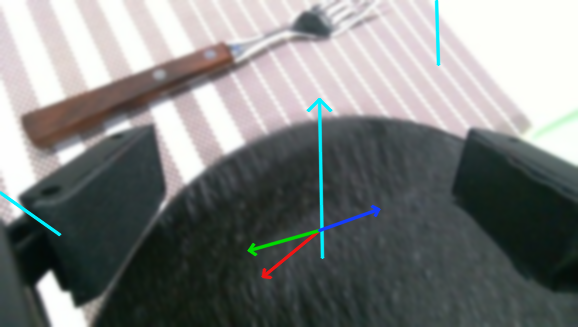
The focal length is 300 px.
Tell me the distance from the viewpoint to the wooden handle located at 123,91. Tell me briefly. About 13.6cm.
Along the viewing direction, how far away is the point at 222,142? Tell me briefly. Approximately 14.3cm.
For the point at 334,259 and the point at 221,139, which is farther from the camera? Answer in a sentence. That's the point at 221,139.
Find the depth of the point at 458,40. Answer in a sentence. I'd estimate 18.7cm.
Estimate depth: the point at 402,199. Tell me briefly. Looks like 13.1cm.
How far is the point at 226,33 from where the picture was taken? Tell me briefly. Approximately 16.5cm.
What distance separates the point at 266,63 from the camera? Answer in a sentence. I'd say 16.2cm.
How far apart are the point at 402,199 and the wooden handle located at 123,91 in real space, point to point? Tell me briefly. Approximately 13.6cm.
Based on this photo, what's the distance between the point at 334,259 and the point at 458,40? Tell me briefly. Around 16.1cm.
